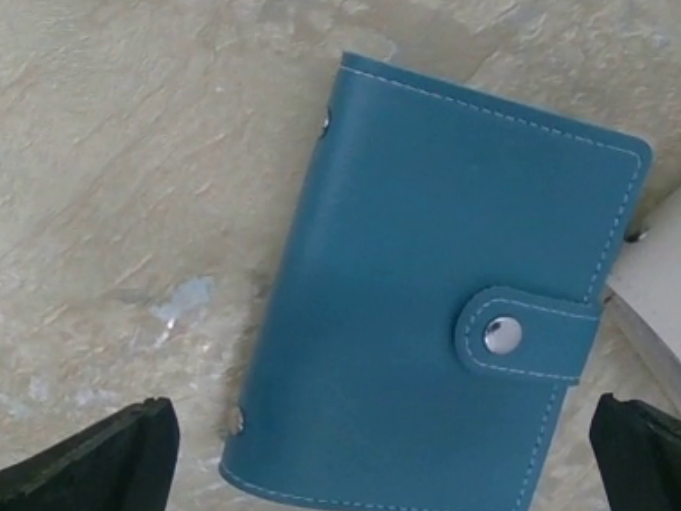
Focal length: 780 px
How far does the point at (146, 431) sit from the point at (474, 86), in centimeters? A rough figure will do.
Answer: 11cm
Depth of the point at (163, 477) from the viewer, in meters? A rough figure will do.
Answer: 0.14m
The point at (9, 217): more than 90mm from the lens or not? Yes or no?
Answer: yes
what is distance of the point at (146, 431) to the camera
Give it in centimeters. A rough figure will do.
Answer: 13cm
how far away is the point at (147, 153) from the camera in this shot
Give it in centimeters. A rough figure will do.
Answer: 18cm
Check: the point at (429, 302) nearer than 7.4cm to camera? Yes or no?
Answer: no
